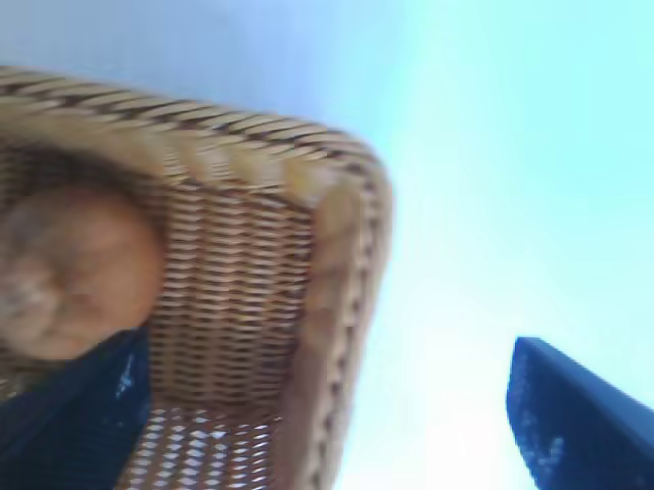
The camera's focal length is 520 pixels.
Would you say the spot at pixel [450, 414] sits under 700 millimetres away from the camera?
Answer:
yes
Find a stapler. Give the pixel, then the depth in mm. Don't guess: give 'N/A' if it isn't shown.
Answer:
N/A
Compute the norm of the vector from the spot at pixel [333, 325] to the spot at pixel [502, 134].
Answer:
145 millimetres
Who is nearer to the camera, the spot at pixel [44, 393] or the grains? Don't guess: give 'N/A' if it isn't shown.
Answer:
N/A
